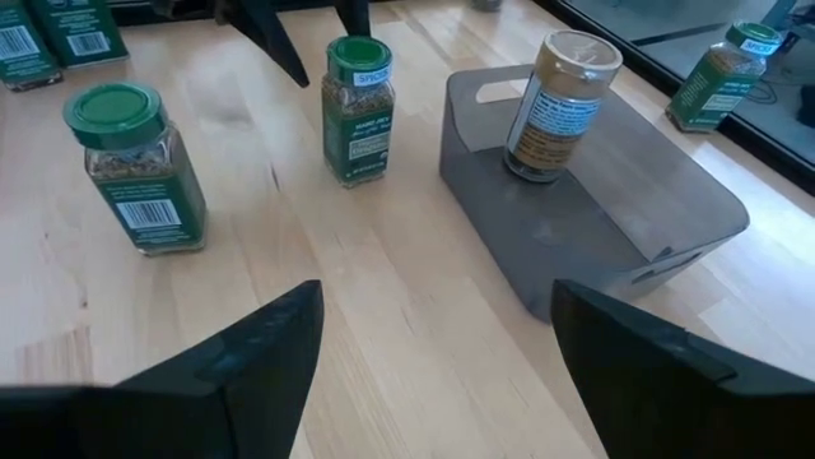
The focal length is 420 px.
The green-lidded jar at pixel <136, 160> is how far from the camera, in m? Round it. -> Roughly 0.22m from the viewpoint.
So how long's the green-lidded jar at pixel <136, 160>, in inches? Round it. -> It's 4in long.
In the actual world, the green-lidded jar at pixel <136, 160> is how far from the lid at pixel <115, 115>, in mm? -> 24mm
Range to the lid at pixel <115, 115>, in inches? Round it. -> The camera is 8in from the lid at pixel <115, 115>.
